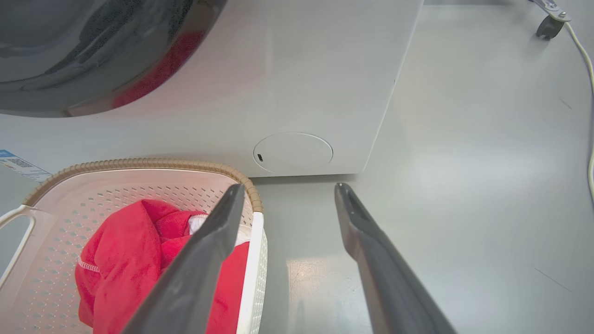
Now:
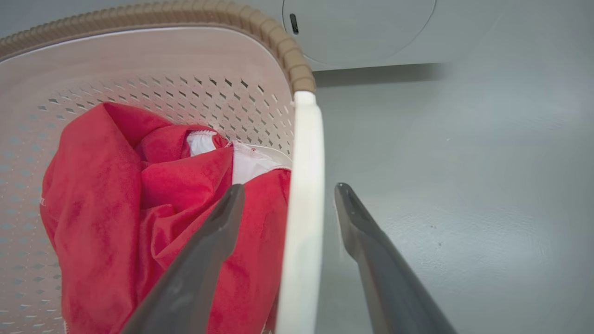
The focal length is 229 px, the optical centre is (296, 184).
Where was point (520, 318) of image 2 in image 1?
out of view
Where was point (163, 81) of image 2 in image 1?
[174, 195]
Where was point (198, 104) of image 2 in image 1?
[195, 208]
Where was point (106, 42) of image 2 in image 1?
[144, 175]
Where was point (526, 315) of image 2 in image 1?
out of view
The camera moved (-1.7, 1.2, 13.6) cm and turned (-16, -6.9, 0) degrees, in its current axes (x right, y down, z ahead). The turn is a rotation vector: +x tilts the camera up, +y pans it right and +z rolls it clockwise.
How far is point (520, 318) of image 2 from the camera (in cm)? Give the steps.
In image 1: out of view, so can't triangulate
Estimated depth: about 17.1 cm
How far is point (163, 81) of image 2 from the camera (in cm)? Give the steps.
In image 1: (174, 195)
Lens distortion: small
Corrected for the turn = (174, 195) rotated by (16, 6.9, 0) degrees = (205, 131)
Parallax in y = 131 - 81 = 50 px
Pixels from centre = 131 - 184 = -53 px
Depth = (focal length * move down - pixels from centre * move ahead) / parallax = (229 * 1.2 - (-53) * 13.6) / 50 = (274.8 - (-720.8)) / 50 = 995.6 / 50 = 19.9 cm
